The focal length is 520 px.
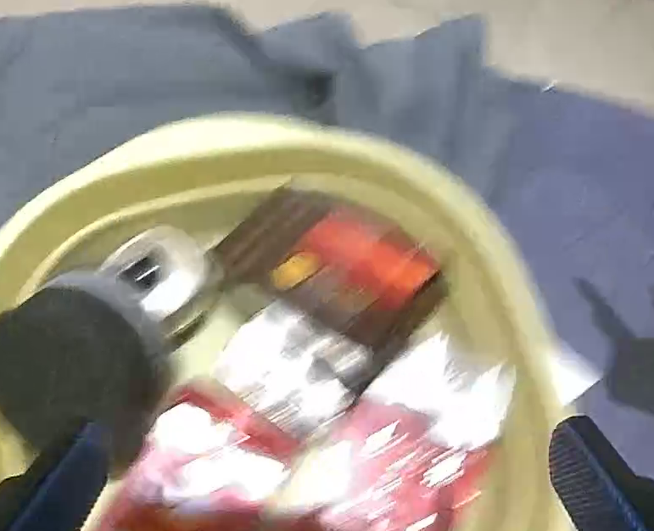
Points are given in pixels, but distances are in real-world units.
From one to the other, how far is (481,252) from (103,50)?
0.259 m

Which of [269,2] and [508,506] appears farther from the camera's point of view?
[269,2]

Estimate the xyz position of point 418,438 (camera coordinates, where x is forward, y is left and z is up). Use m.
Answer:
(0.185, -0.034, -0.065)

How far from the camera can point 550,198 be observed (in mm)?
303

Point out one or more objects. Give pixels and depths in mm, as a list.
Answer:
- red label [339,282]: 196 mm
- dark round can [68,367]: 155 mm

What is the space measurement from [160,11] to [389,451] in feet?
1.018

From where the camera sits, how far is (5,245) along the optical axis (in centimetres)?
19.3

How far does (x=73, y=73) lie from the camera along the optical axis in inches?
10.94

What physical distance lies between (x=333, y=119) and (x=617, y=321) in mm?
204

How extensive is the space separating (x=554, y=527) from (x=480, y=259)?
0.128m

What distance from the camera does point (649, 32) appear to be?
4.919ft

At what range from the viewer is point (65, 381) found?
15.3 centimetres

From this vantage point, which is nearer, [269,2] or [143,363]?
[143,363]

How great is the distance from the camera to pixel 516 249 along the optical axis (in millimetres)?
283

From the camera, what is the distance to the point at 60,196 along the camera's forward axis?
0.208 meters

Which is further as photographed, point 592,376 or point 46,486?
point 592,376

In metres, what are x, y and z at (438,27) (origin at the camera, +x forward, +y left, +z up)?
(0.343, -0.081, 0.174)

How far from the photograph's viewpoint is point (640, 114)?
36.7cm
